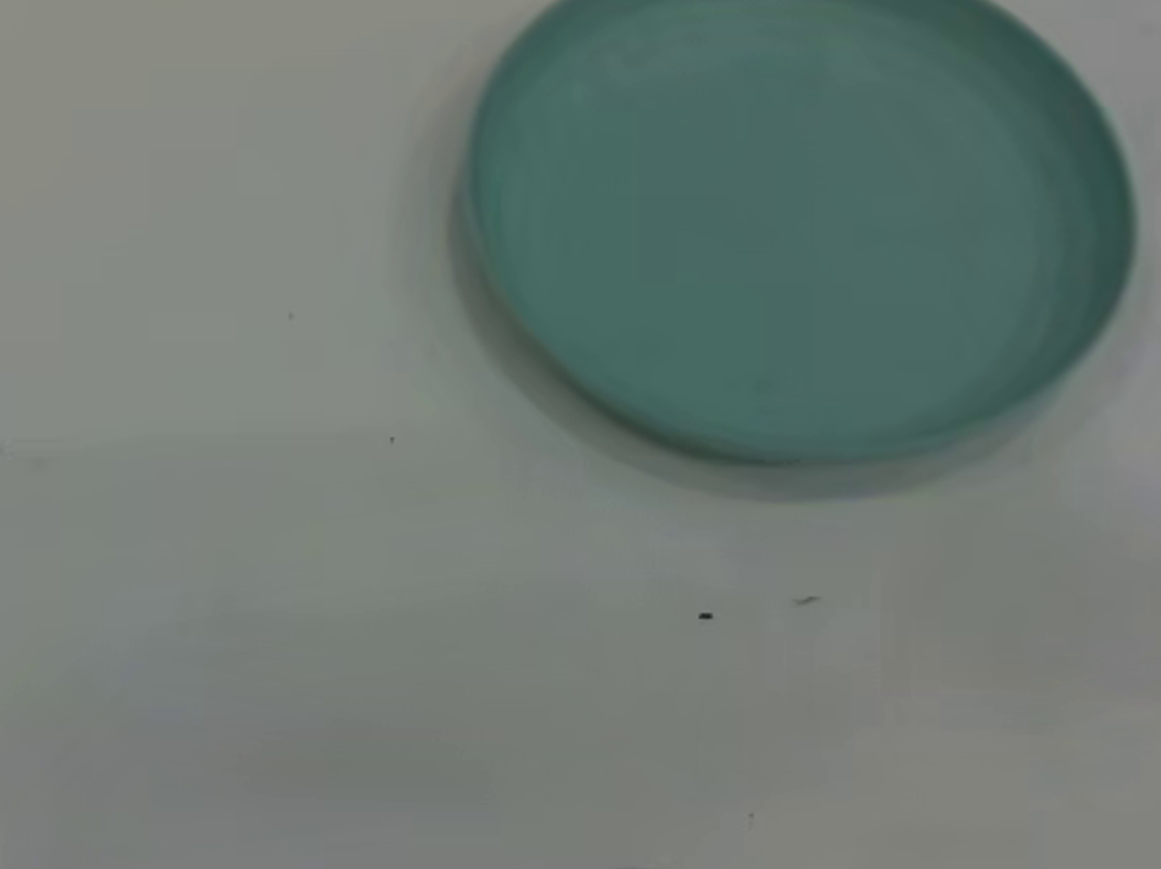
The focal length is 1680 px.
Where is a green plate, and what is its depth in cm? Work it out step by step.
Location: (799, 199)
Edge pixels: (466, 202), (1132, 202)
Apparent size = 1132 - 466 = 666 px
Actual size: about 20.2 cm
Distance from the camera = focal length * actual size / apparent size = 1680 * 20.2 / 666 = 51.0 cm
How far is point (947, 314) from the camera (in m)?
0.51
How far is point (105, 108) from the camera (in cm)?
55.3
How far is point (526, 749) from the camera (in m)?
0.45
